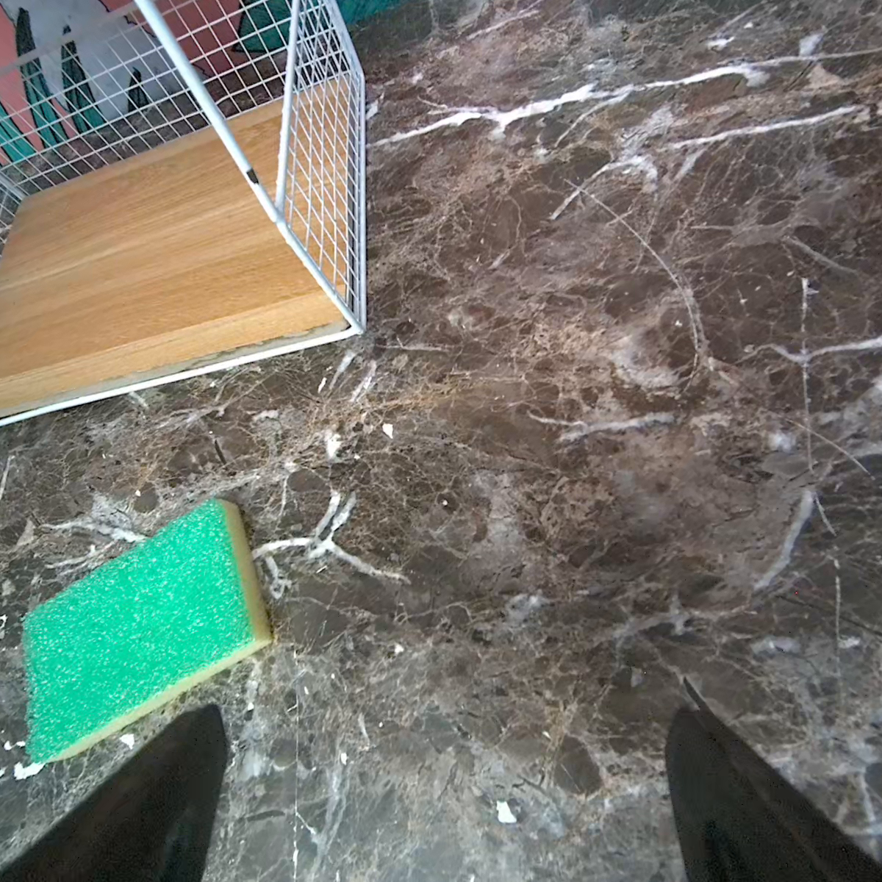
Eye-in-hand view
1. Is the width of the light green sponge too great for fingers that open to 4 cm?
yes
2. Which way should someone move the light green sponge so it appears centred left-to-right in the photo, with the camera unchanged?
right
